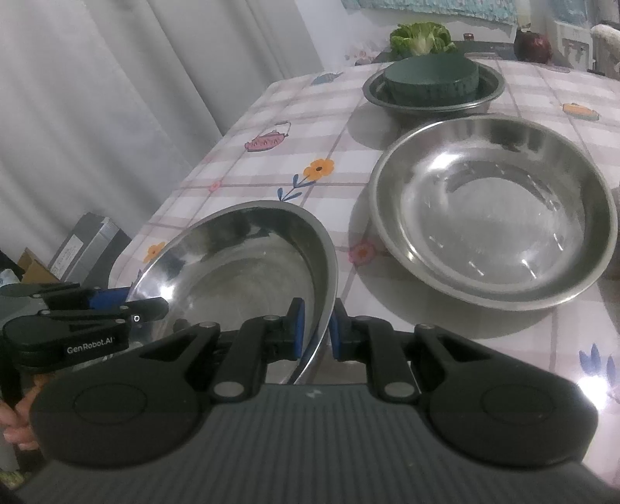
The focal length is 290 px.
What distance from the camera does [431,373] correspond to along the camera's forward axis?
6.8 cm

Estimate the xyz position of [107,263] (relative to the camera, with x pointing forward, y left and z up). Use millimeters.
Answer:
(698, 614, -84)

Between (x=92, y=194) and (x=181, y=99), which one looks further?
(x=181, y=99)

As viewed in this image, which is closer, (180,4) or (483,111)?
(483,111)

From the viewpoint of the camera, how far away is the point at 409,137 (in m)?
0.24

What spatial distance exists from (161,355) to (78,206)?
1.23 metres

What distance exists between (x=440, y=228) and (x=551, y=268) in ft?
0.30

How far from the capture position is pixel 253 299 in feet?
0.62

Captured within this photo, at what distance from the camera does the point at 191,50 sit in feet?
3.62

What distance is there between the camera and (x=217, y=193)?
360mm

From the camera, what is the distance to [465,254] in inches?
7.35

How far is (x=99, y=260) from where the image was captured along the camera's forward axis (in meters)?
0.68

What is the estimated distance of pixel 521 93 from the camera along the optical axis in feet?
0.95

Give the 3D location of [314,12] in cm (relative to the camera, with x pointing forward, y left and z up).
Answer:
(142.3, 0.0, 140.2)

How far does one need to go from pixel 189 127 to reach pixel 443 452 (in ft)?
4.81

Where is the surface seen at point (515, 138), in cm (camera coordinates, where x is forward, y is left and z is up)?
(21.0, -18.6, 8.9)

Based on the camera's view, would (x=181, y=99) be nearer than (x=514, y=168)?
No

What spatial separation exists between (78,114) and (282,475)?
4.243 feet

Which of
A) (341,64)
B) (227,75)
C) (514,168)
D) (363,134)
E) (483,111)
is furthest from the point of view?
(341,64)

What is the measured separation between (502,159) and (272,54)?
5.698 feet

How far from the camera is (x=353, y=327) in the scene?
99 mm

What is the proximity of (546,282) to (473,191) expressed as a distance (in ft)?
0.34

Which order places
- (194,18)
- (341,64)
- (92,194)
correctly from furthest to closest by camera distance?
(341,64) > (194,18) > (92,194)
